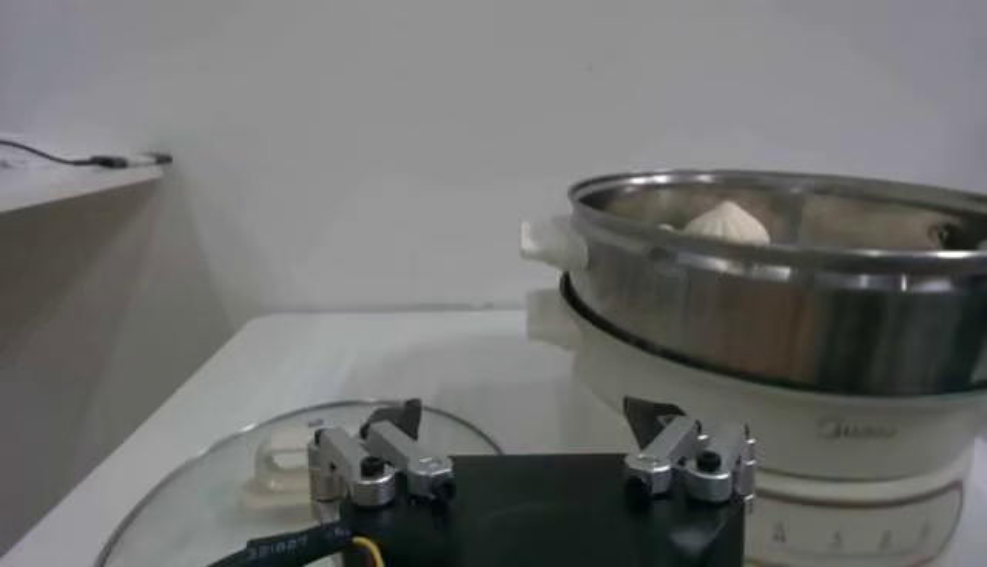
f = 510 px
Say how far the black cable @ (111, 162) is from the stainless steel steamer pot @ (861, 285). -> 72.2 centimetres.
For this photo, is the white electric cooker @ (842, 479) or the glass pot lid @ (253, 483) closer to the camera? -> The white electric cooker.
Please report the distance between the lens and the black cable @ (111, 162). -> 58.0 centimetres.
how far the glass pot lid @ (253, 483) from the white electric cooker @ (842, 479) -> 37.3 centimetres.
